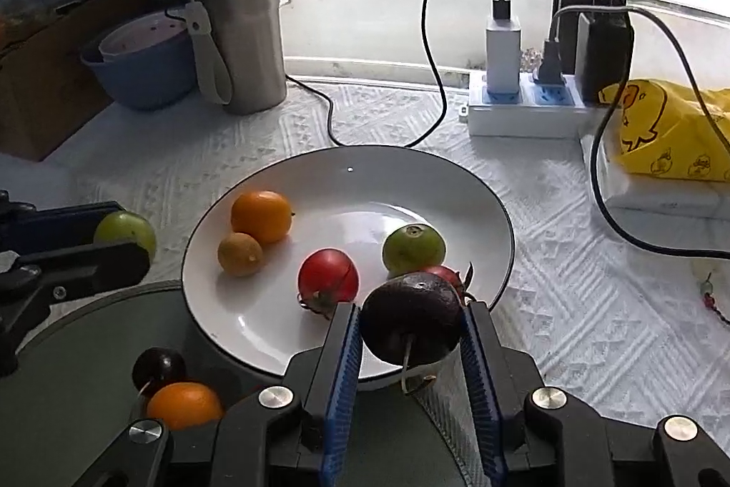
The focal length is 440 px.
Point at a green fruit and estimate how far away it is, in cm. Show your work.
Location: (414, 248)
Edges: (382, 255), (443, 240)
Size in pixels = √((443 − 382)² + (255 − 240)²) = 63 px
True size ≈ 3.2 cm
Distance from the camera = focal length × true size ÷ size in pixels = 440 × 3.2 ÷ 63 = 22.3 cm
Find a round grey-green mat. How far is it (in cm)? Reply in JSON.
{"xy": [80, 375], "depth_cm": 18.6}
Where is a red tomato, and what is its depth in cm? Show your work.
Location: (328, 273)
Edges: (300, 301), (352, 261)
Size in pixels = √((352 − 300)² + (301 − 261)²) = 66 px
True size ≈ 3.2 cm
Distance from the camera = focal length × true size ÷ size in pixels = 440 × 3.2 ÷ 66 = 21.3 cm
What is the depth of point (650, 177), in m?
0.255
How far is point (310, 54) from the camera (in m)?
1.981
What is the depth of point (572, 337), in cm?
20.1
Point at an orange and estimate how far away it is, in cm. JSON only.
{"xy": [184, 404], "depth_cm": 15.2}
